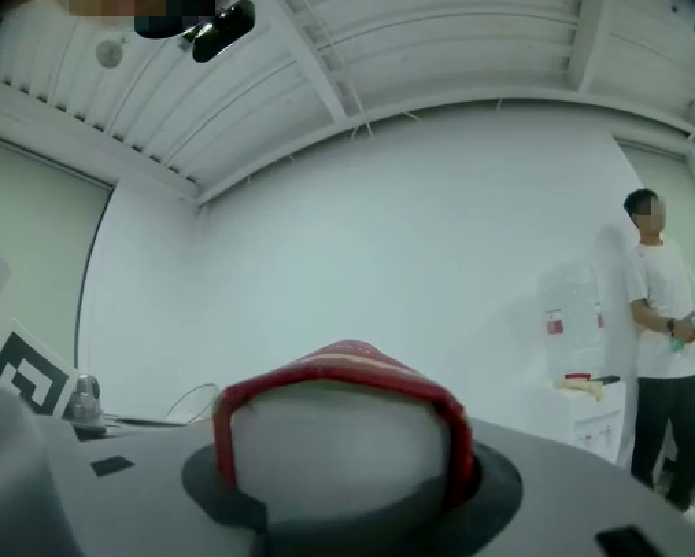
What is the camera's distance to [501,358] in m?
0.801

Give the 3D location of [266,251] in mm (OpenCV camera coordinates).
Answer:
(-646, -221, 1615)

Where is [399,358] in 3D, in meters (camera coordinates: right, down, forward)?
(0.270, 0.415, 1.002)

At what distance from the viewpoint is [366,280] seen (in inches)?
47.34

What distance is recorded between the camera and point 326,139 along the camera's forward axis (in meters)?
1.737

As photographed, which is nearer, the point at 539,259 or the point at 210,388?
the point at 539,259

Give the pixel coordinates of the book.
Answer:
[331, 423]

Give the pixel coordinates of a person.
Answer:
(658,349)

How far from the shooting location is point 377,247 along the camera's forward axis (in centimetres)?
123.4

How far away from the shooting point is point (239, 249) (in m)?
1.774

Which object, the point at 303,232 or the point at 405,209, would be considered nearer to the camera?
the point at 405,209

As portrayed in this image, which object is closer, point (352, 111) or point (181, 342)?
point (352, 111)

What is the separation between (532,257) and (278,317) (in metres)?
1.588

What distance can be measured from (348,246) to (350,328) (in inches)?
20.31

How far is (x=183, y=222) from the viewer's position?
6.572 ft

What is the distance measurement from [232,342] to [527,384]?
6.475ft

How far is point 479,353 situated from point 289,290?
121.1 centimetres

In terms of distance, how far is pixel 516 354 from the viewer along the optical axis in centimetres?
77.5

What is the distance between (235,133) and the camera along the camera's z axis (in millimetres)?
1618
